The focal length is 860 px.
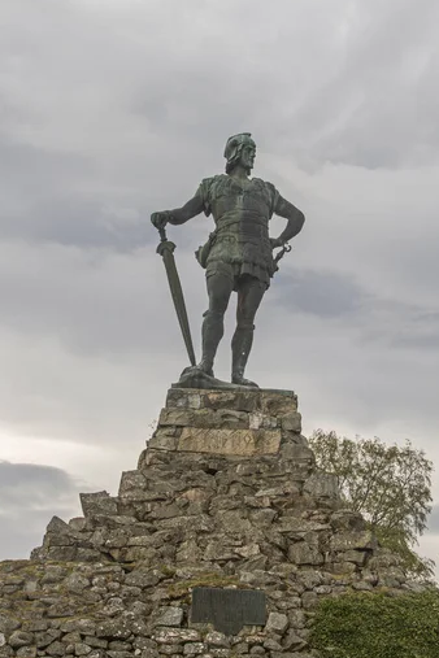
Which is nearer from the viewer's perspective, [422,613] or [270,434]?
[422,613]

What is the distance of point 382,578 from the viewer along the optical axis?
10335mm

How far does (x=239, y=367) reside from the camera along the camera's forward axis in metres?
14.5

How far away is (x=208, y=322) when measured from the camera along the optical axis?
14359 mm

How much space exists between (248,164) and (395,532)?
46.2ft

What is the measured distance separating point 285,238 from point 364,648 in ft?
27.0

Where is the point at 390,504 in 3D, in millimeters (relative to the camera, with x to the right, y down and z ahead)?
(5212, 5349, 26211)

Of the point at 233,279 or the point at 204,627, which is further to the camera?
the point at 233,279

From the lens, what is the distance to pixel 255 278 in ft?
47.8

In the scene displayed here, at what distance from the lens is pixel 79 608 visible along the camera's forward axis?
9400 millimetres

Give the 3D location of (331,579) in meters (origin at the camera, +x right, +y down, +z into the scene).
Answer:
(1.32, 2.95, 10.11)

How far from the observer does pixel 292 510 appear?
11491 mm

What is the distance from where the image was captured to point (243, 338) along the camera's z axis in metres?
14.8

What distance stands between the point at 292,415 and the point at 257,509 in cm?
222

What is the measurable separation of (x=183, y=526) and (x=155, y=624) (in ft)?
6.94

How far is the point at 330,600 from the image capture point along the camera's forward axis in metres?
9.52

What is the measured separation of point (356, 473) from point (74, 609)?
18.5m

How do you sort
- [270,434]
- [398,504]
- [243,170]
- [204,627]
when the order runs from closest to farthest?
1. [204,627]
2. [270,434]
3. [243,170]
4. [398,504]

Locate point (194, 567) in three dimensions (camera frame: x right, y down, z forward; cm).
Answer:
(-30, 282, 1016)

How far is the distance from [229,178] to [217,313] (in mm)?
2563

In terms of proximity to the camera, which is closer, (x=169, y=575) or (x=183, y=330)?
(x=169, y=575)

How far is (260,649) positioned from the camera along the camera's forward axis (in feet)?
29.1

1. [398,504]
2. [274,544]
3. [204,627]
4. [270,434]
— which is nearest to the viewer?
[204,627]
